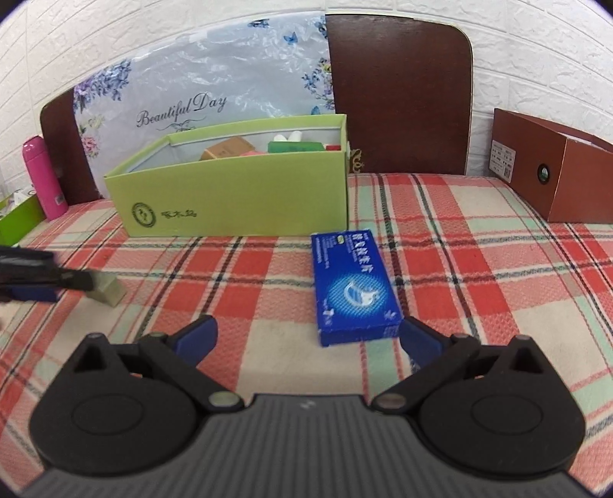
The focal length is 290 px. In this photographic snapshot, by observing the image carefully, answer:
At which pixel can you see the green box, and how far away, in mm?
[238,199], 263 mm

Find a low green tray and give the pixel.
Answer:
(19, 218)

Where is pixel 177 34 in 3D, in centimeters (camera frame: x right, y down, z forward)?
(-20.5, -33.8, 31.9)

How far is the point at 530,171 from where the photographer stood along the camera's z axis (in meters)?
0.277

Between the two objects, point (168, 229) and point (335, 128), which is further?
point (335, 128)

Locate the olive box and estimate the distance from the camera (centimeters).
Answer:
(109, 291), 21.1 centimeters

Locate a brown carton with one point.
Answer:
(556, 172)

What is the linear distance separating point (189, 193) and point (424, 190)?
275 millimetres

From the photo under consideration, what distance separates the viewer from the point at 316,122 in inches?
13.87

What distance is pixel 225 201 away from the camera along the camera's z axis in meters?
0.266

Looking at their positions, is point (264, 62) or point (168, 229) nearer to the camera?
point (168, 229)

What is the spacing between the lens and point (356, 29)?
295 millimetres

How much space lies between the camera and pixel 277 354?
0.581ft

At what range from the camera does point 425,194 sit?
32.6cm

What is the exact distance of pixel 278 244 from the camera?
0.901 feet

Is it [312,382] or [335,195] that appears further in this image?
[335,195]

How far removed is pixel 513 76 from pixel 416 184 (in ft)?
0.911

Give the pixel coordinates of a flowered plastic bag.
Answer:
(215,77)

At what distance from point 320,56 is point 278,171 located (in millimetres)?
216

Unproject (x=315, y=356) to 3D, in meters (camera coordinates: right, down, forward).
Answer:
(0.005, 0.069, 0.174)

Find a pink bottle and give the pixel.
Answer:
(42,176)

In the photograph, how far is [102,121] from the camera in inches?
14.88

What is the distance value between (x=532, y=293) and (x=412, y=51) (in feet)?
1.101
